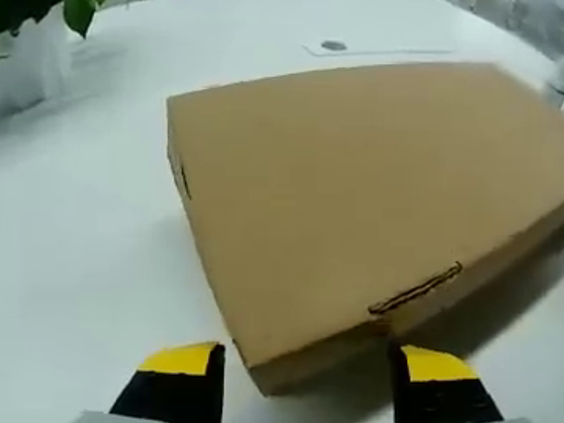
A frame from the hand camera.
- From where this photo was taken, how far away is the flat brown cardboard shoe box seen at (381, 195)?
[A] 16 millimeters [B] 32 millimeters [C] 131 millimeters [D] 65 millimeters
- [C] 131 millimeters
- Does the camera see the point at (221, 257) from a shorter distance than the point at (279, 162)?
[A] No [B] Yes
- [B] Yes
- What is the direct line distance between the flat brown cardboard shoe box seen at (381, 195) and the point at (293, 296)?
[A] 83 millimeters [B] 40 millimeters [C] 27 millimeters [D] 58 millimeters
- [D] 58 millimeters
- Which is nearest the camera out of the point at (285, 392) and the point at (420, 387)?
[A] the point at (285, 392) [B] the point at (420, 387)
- [B] the point at (420, 387)
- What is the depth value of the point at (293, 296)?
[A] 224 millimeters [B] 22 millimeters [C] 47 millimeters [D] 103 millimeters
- [D] 103 millimeters
